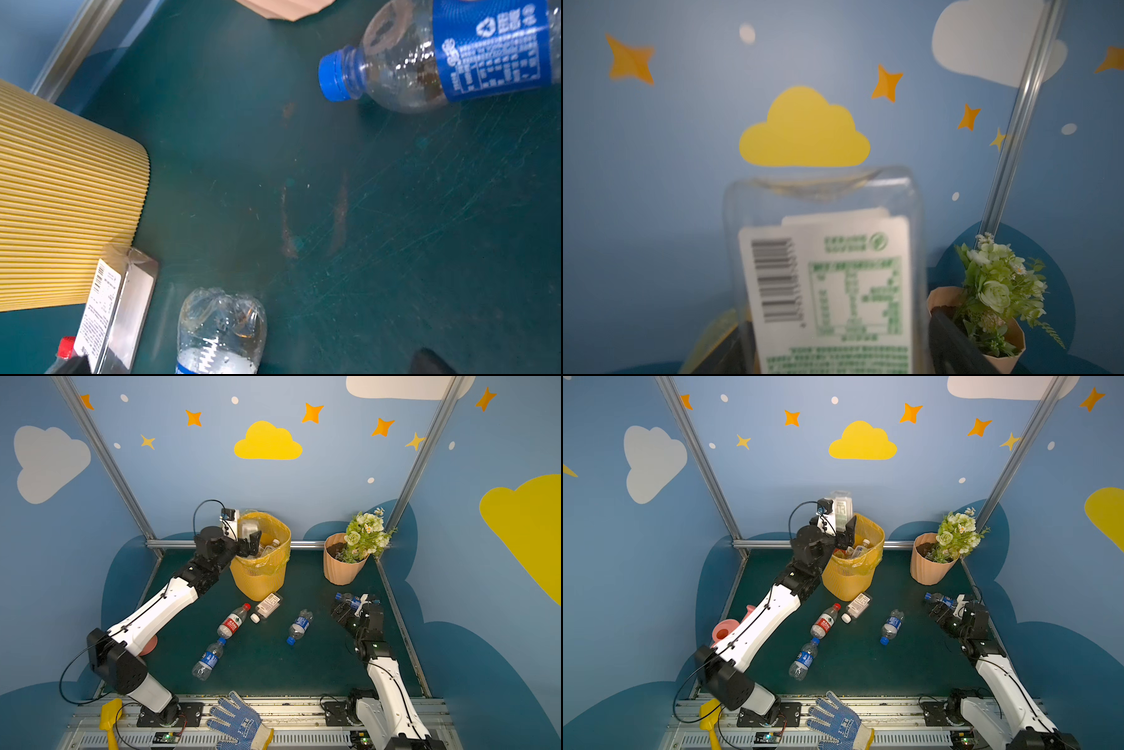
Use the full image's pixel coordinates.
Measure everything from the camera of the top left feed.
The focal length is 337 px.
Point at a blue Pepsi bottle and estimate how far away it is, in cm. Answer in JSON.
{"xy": [509, 32], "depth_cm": 14.3}
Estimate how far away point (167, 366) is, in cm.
32.1
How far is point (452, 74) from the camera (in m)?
0.16
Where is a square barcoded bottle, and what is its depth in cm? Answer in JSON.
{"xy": [114, 318], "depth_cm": 32.8}
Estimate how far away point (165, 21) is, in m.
0.47
